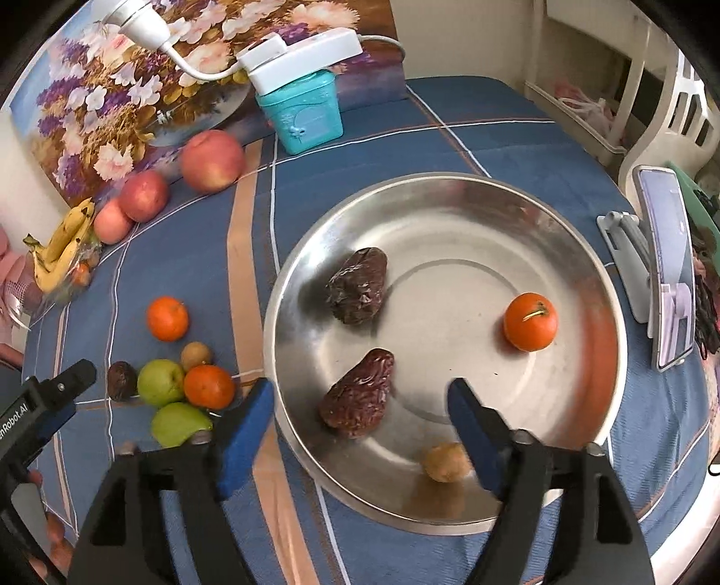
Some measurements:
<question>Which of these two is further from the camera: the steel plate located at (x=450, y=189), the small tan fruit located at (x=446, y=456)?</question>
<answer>the steel plate</answer>
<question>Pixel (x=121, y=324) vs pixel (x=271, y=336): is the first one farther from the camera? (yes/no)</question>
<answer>yes</answer>
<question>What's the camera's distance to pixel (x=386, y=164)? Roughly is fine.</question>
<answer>234 millimetres</answer>
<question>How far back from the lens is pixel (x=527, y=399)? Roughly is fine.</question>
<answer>145 millimetres</answer>
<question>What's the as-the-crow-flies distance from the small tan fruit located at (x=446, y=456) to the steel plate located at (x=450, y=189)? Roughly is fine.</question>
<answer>177 millimetres</answer>
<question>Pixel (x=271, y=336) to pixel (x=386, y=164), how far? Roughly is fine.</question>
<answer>188 millimetres</answer>
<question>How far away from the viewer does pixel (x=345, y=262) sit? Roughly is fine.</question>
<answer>192 millimetres</answer>
